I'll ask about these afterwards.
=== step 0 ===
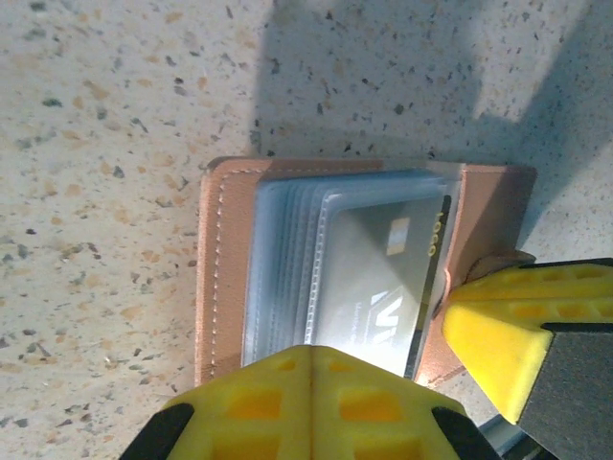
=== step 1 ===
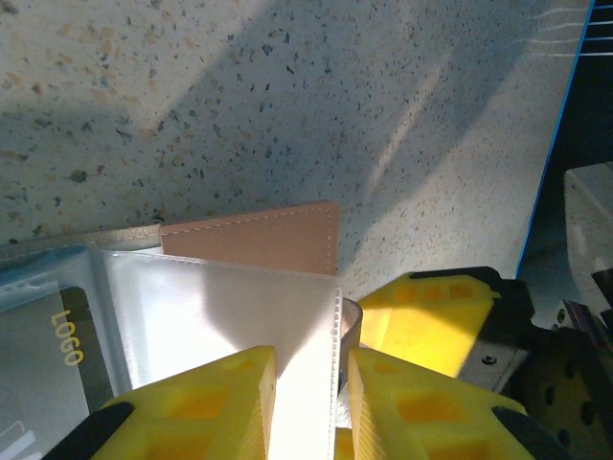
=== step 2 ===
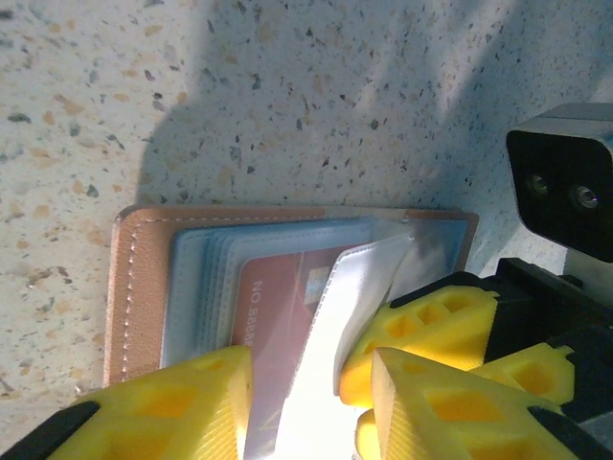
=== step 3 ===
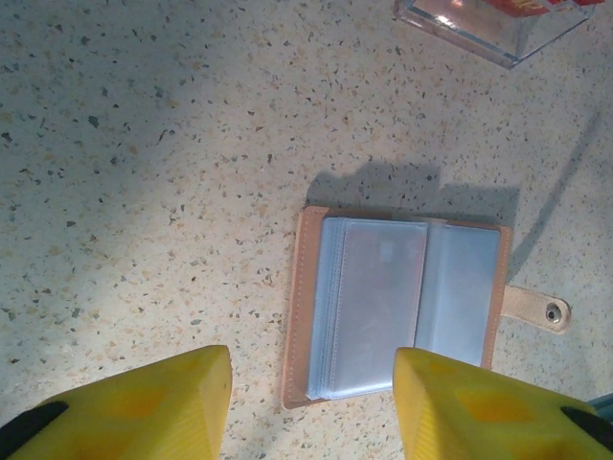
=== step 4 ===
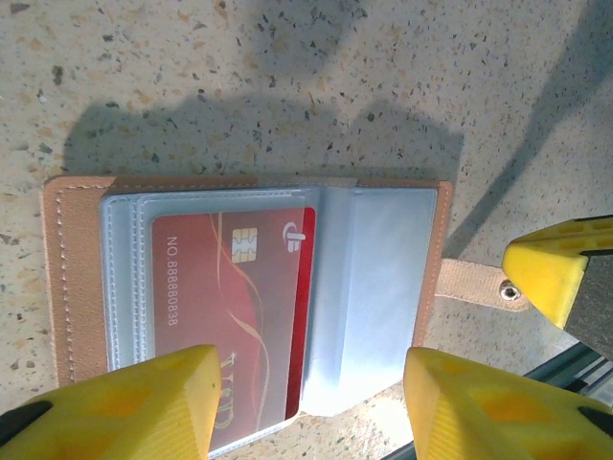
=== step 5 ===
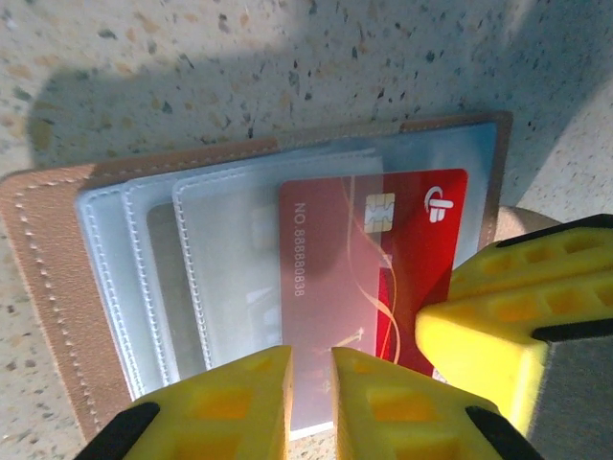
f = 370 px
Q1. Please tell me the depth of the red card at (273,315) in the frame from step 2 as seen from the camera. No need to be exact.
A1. Approx. 103mm.

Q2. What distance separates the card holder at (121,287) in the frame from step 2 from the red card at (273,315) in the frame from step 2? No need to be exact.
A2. Approx. 39mm.

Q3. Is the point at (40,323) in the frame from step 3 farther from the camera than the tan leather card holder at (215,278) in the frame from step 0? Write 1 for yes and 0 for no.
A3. 1

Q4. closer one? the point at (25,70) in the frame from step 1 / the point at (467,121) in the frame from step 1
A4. The point at (25,70) in the frame from step 1.

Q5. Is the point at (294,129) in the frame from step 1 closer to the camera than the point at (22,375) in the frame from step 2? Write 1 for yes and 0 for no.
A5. 0

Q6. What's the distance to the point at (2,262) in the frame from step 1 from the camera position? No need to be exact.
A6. Approx. 86mm.

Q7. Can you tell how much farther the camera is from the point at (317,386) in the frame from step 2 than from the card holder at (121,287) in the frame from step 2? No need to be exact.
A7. Approx. 44mm.

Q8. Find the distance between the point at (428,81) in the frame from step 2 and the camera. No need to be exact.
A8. Approx. 132mm.

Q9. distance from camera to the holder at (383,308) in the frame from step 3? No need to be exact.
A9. Approx. 203mm.

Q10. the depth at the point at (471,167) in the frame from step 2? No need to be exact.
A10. Approx. 171mm.

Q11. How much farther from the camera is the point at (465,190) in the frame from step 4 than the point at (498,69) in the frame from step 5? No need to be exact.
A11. 61mm.

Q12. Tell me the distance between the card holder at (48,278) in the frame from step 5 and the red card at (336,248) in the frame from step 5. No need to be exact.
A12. Approx. 68mm.

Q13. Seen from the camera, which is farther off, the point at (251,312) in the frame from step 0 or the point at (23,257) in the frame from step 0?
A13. The point at (251,312) in the frame from step 0.

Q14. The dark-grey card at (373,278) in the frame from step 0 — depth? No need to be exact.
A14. Approx. 110mm.

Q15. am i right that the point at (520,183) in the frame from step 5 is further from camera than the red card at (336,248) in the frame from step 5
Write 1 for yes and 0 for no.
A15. 1

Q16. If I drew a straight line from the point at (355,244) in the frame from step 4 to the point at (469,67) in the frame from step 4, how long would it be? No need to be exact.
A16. Approx. 105mm.

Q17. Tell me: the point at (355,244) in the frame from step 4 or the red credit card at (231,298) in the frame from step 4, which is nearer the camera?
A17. The red credit card at (231,298) in the frame from step 4.

